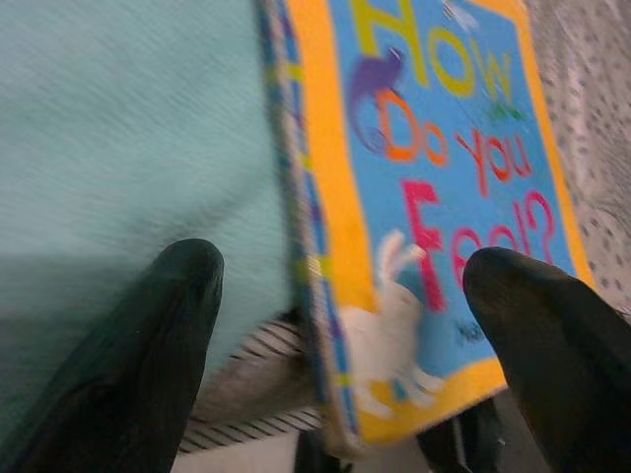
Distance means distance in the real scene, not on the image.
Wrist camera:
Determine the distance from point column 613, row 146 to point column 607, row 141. 8 mm
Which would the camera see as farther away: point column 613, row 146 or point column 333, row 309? point column 613, row 146
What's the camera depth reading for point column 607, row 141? 267 mm
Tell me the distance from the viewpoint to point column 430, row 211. 132 mm
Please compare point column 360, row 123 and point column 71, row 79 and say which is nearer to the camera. point column 71, row 79
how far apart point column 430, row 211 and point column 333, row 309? 51 mm
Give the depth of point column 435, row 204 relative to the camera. 134 mm
